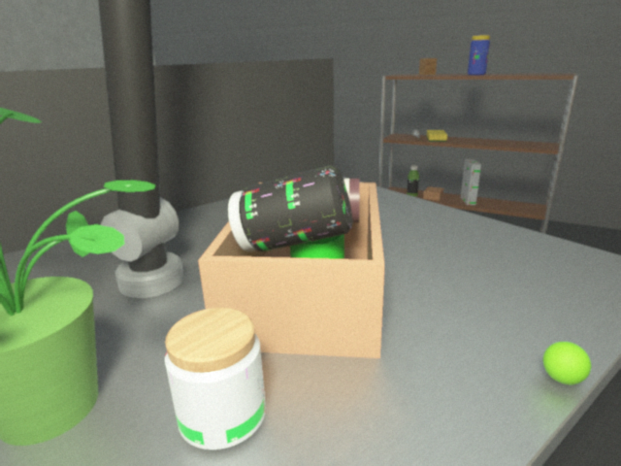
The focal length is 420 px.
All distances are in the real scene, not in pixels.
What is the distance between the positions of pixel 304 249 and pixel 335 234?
65mm

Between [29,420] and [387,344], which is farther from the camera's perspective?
[387,344]

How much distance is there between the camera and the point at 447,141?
5.775ft

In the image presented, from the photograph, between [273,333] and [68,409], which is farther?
[273,333]

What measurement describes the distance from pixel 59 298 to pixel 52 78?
525 millimetres

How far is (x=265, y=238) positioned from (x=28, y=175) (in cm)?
52.4

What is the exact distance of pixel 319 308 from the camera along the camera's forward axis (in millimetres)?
464

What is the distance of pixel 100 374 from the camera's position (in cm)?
47.1

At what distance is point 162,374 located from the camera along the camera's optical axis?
1.535ft

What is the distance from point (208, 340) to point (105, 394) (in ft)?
0.566

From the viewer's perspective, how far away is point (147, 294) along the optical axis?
61.0cm

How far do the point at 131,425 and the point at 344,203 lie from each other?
0.333m

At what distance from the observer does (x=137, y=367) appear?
1.572 feet

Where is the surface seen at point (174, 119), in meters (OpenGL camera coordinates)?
(-0.291, 0.241, -0.896)

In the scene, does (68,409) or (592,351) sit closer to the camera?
(68,409)

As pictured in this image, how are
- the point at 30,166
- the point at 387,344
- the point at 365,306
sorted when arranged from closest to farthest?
the point at 365,306 → the point at 387,344 → the point at 30,166

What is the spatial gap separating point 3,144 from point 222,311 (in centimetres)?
59.8

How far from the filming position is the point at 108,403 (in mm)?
430

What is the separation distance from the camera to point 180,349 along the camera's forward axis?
0.347 metres

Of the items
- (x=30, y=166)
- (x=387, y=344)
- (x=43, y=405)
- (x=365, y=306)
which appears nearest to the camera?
(x=43, y=405)

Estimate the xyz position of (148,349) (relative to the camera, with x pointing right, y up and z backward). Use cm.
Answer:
(-19.6, -14.1, -50.9)

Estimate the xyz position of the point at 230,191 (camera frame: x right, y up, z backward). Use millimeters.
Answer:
(-197, 102, -1034)

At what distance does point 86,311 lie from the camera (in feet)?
1.261
